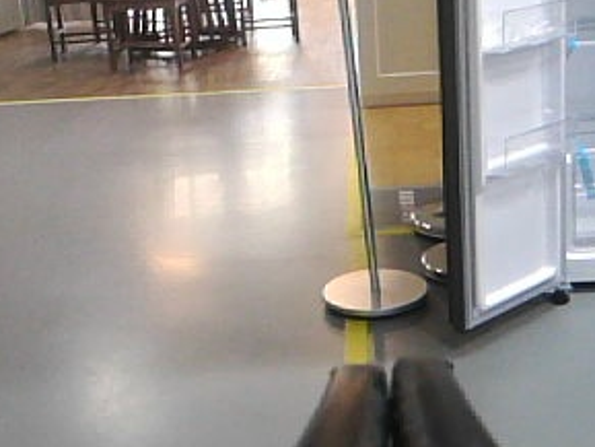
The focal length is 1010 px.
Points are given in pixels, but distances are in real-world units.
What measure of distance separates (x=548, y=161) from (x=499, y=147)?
151mm

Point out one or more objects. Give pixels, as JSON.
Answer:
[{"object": "silver pole", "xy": [351, 95]}]

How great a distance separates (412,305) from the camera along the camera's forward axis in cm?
244.4

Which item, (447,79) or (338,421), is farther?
(447,79)

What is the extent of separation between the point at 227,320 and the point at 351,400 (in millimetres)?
2423

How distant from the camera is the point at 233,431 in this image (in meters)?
1.988

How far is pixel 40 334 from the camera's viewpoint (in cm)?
253.8

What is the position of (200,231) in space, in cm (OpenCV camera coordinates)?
(-29.6, 2.4, 318.4)

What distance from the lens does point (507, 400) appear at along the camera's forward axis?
6.546 feet

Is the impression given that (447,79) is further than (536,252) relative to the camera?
No

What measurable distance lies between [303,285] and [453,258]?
1.981ft

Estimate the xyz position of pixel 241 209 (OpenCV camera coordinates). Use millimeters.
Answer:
(-182, -48, 3391)

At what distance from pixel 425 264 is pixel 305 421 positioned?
2.605ft

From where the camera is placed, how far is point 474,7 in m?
1.988

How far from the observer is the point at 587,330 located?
225.5 centimetres

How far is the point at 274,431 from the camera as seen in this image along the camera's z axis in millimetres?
1970

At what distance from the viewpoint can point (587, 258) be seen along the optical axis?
2469mm

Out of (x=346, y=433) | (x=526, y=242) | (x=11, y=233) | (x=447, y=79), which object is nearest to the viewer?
(x=346, y=433)
